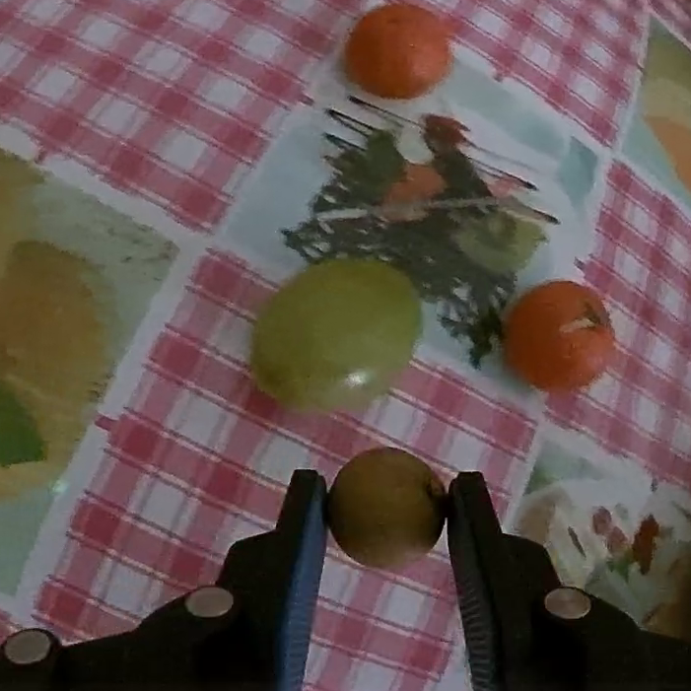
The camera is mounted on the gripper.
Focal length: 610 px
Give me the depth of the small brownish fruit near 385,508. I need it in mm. 105 mm
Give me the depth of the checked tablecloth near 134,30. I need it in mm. 179 mm
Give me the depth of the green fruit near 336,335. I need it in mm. 148 mm
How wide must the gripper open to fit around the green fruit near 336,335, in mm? 44 mm
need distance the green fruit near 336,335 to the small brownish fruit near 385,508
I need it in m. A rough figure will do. 0.05 m
